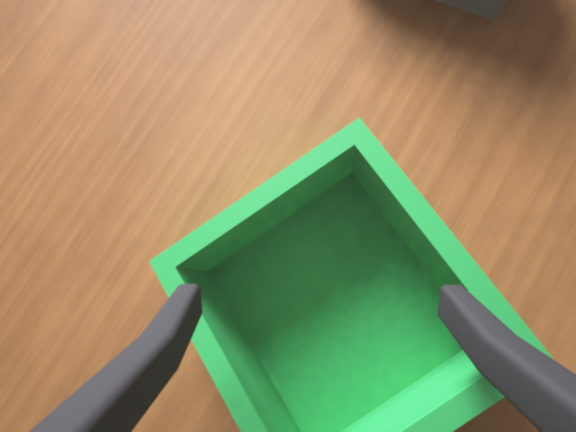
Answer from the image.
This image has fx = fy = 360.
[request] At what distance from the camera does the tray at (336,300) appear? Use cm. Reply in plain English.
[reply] The tray at (336,300) sits about 16.0 cm away.
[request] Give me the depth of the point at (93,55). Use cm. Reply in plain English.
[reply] Roughly 21.0 cm from the viewpoint.
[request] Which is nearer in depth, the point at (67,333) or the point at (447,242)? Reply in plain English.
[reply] Going with the point at (447,242).
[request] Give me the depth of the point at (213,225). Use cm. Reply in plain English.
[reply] 13.9 cm or so.
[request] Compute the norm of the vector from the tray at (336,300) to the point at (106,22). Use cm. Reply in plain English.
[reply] It's about 20.6 cm.
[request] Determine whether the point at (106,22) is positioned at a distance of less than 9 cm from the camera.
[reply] nope
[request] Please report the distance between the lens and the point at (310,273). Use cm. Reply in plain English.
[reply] Roughly 16.4 cm.
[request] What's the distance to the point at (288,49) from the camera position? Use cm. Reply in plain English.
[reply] The depth is 19.2 cm.
